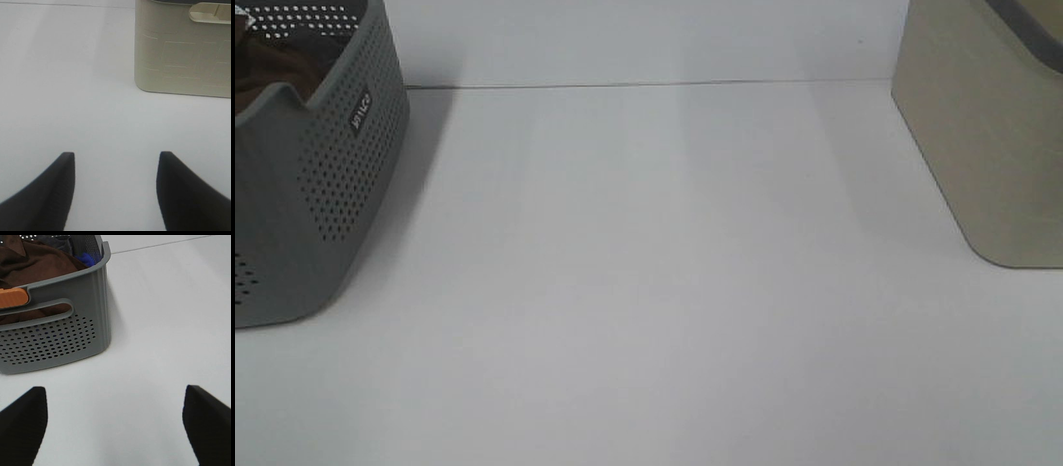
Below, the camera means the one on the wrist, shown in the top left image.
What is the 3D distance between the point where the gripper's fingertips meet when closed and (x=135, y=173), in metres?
0.237

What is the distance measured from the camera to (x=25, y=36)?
560mm

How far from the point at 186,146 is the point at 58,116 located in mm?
213

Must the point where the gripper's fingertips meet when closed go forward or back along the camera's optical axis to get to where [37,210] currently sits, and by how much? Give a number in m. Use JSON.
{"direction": "back", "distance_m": 0.051}

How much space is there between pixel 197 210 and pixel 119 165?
0.951 ft

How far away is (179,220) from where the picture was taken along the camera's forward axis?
90 millimetres

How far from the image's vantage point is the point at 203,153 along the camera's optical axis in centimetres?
36.8

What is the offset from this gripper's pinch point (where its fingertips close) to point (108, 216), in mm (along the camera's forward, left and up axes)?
(193, 9, -102)

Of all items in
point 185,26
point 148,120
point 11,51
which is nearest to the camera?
point 185,26

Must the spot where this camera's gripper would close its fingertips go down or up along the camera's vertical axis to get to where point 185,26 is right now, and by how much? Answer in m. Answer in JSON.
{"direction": "up", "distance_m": 0.144}

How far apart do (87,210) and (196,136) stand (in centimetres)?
19.9

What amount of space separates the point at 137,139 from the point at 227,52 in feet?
0.601

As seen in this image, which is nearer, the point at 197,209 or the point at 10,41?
the point at 197,209

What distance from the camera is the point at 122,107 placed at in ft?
1.400

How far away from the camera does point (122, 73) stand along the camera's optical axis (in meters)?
0.482

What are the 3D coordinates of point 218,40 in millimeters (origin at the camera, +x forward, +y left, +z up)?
(326, -140, 103)

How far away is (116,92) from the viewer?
17.64 inches

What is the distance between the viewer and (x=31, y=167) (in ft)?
1.161

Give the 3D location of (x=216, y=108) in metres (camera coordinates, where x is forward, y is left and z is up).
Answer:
(0.424, -0.176, 0.013)

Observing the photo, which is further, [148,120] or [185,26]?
[148,120]

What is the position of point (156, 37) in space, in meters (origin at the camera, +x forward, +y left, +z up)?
(0.333, -0.057, 0.109)

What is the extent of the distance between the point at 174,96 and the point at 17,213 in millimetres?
400

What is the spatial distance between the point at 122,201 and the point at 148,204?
0.034 m

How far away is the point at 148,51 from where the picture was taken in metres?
0.360

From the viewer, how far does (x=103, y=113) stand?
0.417 meters

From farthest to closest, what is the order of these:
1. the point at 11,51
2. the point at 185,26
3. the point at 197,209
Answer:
the point at 11,51
the point at 185,26
the point at 197,209

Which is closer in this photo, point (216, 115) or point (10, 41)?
point (216, 115)
